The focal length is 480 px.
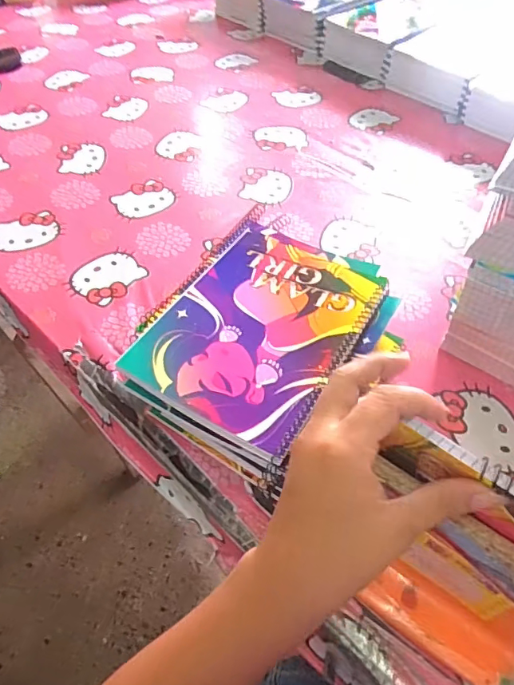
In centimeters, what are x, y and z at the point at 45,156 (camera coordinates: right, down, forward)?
(-31.1, -27.4, 70.6)

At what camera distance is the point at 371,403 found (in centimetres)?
24.0

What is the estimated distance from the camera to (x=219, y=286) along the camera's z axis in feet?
1.403

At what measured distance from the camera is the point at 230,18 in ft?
3.394

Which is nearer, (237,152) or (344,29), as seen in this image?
(237,152)

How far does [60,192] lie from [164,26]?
0.614 meters

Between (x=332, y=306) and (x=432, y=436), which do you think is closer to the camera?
(x=432, y=436)

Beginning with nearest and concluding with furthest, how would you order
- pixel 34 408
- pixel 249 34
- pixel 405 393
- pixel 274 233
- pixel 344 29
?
pixel 405 393 → pixel 274 233 → pixel 344 29 → pixel 249 34 → pixel 34 408

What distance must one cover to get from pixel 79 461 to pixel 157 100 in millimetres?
957

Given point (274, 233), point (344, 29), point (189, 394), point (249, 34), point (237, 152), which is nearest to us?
point (189, 394)

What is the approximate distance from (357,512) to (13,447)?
1430mm

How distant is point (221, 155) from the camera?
707 millimetres

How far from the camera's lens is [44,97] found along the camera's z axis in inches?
32.55

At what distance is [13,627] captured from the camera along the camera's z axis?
1.090 m

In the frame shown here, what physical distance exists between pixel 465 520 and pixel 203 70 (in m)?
0.892

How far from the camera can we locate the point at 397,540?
0.226m

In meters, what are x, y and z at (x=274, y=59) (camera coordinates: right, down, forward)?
(0.035, -0.544, 0.924)

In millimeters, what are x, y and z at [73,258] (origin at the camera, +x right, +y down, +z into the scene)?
(-217, -100, 569)

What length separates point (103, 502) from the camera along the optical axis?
4.114 feet

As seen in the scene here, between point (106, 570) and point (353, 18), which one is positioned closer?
point (353, 18)

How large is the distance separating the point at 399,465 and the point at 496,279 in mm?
194

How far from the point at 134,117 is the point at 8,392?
105.2cm

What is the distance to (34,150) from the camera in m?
0.716
